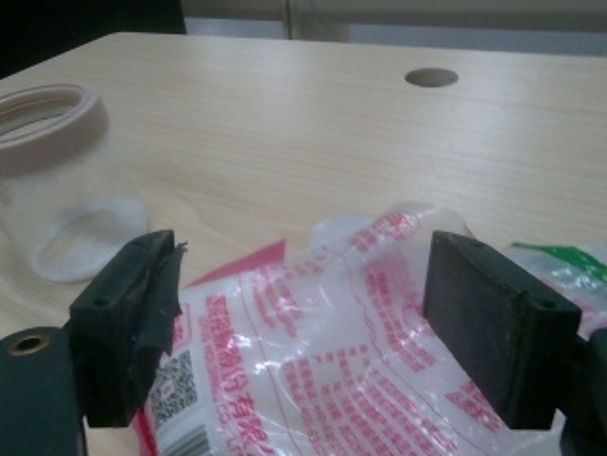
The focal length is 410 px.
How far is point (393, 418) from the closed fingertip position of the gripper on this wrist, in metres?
0.060

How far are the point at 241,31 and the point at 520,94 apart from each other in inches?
68.40

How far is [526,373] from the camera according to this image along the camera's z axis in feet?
0.236

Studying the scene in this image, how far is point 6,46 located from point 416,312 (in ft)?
3.378

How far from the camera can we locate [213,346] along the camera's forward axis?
140 millimetres

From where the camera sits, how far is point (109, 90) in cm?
47.0

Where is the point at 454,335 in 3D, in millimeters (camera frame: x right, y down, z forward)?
(32, 23, 92)

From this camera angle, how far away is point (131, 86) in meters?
0.474

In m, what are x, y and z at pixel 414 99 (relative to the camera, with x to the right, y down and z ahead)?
(0.099, -0.116, 0.385)

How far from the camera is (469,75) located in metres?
0.415

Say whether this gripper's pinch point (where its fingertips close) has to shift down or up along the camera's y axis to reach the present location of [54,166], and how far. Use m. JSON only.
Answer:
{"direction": "up", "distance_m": 0.036}

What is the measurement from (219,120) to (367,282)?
27.3 cm

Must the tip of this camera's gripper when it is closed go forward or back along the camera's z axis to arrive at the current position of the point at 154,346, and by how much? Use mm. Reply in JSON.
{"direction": "back", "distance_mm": 41}

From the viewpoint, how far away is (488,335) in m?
0.080

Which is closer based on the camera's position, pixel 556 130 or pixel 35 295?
pixel 35 295

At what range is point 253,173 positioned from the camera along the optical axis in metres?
0.312

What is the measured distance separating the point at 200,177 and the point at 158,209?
0.044 m

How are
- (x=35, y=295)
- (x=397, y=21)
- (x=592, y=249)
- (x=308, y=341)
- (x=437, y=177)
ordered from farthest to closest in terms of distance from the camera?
(x=397, y=21) > (x=437, y=177) > (x=35, y=295) > (x=592, y=249) > (x=308, y=341)

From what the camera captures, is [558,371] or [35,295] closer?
[558,371]

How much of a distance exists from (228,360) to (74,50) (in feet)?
2.179

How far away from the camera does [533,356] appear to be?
0.071 m

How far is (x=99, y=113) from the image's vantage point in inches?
8.05

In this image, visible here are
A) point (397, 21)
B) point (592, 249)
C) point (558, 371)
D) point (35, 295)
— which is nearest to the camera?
point (558, 371)

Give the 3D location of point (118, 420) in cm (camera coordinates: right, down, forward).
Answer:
(-3.2, 3.3, 6.8)

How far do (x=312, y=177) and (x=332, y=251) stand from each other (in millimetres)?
135

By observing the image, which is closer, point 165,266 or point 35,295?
point 165,266

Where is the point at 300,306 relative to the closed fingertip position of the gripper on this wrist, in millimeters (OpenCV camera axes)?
(1, 22, 39)
